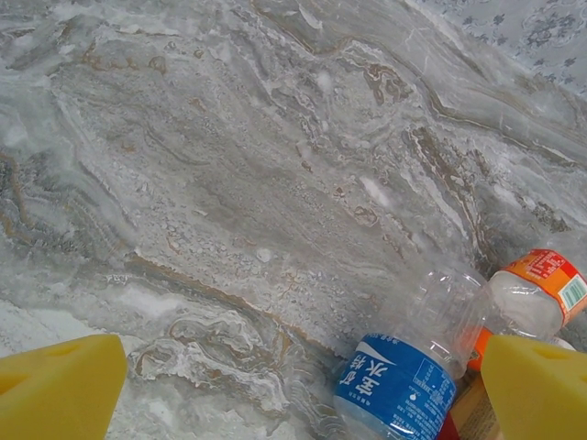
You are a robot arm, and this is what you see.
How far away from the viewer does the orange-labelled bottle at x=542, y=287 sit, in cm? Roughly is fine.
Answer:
27
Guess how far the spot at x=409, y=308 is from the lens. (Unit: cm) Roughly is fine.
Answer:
29
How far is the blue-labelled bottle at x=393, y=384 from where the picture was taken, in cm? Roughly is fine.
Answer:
20
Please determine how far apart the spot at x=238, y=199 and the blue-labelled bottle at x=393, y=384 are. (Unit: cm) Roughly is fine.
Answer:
16
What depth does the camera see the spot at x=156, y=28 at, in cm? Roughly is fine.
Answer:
28
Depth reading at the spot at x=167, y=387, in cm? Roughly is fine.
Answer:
22
